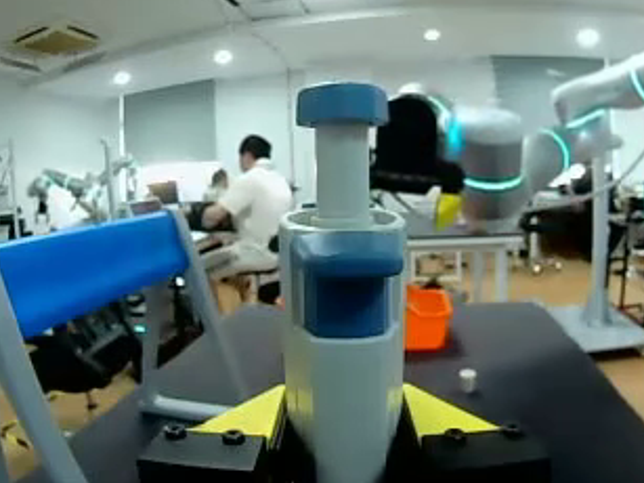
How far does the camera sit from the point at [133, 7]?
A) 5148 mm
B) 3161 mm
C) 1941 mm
B
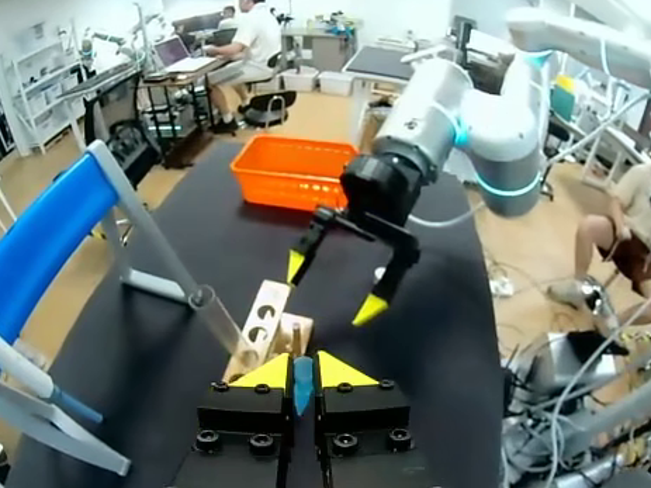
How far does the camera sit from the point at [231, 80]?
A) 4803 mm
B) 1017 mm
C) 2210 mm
C
